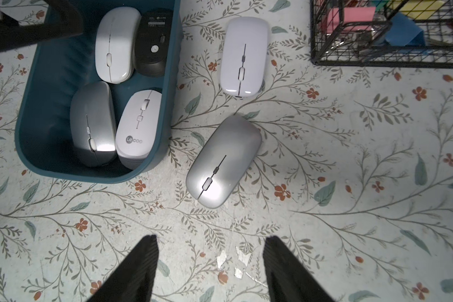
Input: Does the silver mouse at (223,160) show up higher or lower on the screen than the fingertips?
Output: Higher
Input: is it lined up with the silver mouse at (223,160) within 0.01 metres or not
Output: Nope
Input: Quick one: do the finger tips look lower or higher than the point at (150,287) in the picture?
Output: Higher
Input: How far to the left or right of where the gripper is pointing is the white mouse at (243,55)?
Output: 0.036 metres right
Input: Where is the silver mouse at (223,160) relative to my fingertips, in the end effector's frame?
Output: 0.010 metres right, then 0.030 metres down, then 0.123 metres forward
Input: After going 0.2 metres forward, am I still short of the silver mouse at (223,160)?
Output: Nope
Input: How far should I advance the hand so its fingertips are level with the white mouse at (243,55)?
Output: ~0.197 metres
